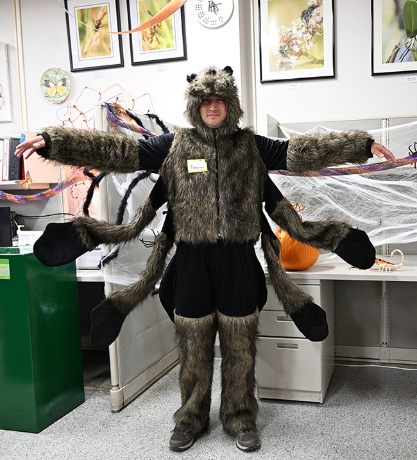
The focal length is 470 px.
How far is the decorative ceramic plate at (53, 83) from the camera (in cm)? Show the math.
Edge pixels: (55, 67), (55, 103)
Real span ~ 25.5 cm
Span in the image = 103 - 67 = 36 px
Depth = focal length * real span / span in the image = 470 * 25.5 / 36 = 332.9 cm
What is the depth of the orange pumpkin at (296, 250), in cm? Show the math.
Edge pixels: (275, 232), (318, 256)
Real span ~ 25.2 cm
Span in the image = sqrt((318 - 275)**2 + (256 - 232)**2) = 49 px
Depth = focal length * real span / span in the image = 470 * 25.2 / 49 = 241.7 cm
